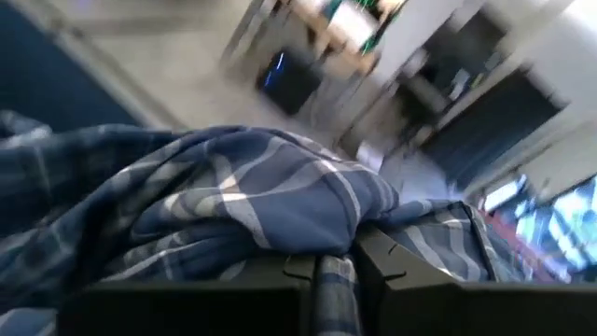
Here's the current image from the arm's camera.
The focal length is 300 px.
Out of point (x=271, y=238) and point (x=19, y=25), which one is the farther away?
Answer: point (x=19, y=25)
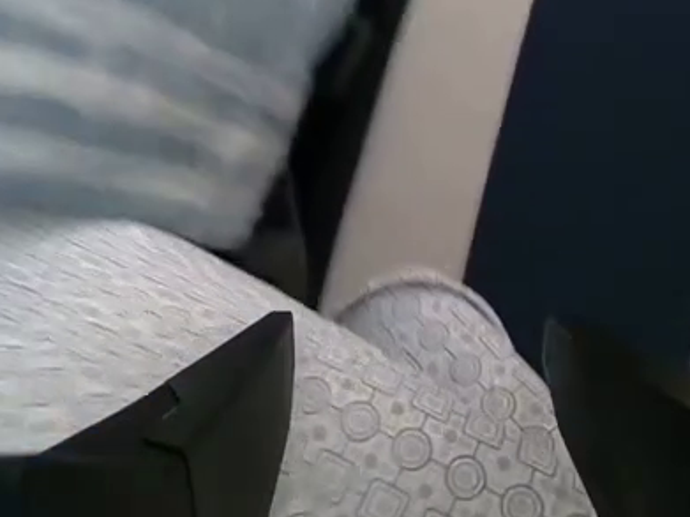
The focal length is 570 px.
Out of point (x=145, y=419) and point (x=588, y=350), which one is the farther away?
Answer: point (x=588, y=350)
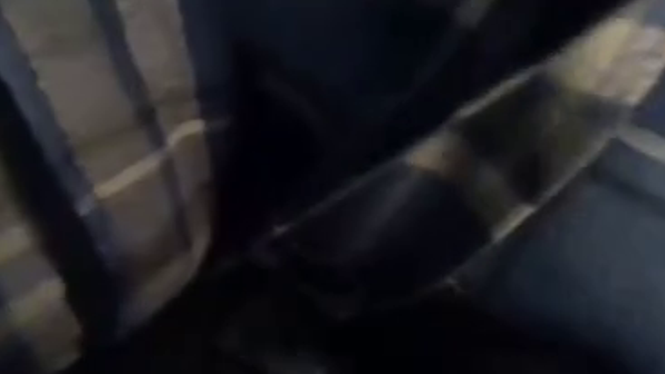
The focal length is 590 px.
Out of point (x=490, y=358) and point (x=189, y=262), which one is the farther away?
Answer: point (x=189, y=262)
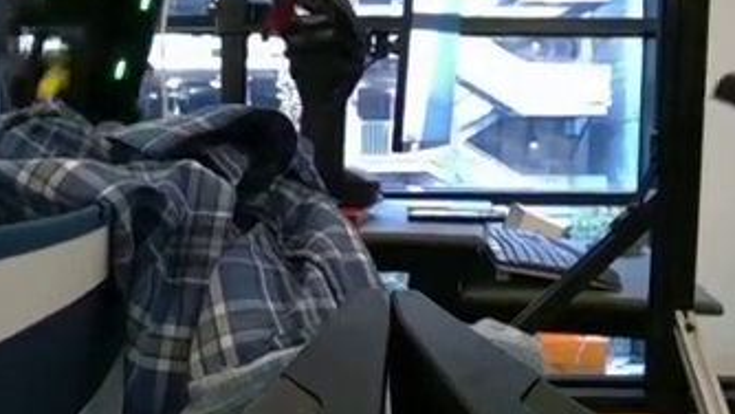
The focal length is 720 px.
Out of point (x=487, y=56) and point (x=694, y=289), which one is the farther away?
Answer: point (x=487, y=56)
